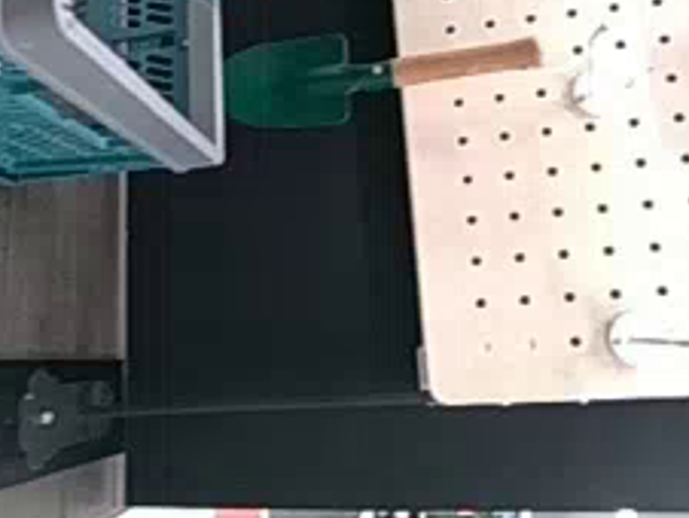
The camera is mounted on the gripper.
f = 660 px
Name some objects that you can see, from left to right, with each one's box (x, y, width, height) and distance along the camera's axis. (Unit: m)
green garden trowel: [226, 34, 317, 94], 0.436 m
white plastic hook: [570, 24, 70, 95], 0.468 m

